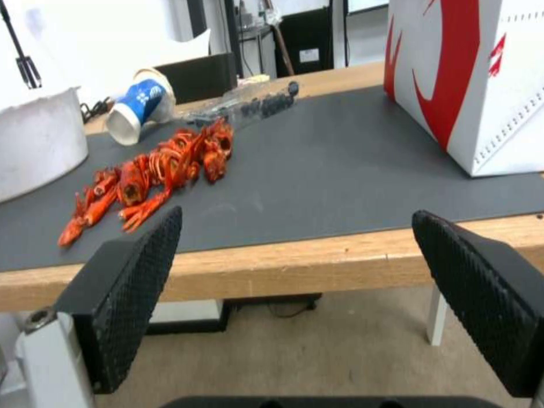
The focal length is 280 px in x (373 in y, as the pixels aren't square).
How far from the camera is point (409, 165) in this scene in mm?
278

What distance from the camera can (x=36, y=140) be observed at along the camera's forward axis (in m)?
0.383

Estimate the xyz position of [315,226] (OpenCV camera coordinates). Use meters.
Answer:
(0.035, 0.014, 0.229)

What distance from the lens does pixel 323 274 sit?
0.197m

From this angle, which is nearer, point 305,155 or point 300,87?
point 305,155

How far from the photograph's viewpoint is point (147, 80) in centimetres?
52.2

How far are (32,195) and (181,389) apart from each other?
843 millimetres

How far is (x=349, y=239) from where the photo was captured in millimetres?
208

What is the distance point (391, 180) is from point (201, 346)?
1.095m

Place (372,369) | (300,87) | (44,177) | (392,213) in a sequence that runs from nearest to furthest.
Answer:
(392,213), (44,177), (300,87), (372,369)

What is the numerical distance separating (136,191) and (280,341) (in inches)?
37.42

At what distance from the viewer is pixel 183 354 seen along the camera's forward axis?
115.1 centimetres

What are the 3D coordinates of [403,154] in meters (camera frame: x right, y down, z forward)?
(0.142, -0.040, 0.302)

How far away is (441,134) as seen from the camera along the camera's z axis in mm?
282

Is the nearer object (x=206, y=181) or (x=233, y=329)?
(x=206, y=181)

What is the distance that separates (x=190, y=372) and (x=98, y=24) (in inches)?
36.73

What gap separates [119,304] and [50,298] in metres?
0.222

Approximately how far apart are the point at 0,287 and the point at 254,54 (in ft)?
6.094

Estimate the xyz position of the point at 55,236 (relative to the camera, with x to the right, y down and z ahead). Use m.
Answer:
(-0.226, 0.025, 0.290)

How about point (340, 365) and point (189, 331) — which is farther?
point (189, 331)

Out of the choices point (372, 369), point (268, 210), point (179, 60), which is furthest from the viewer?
point (372, 369)

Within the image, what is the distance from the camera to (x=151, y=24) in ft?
2.514

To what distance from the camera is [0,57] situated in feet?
2.677
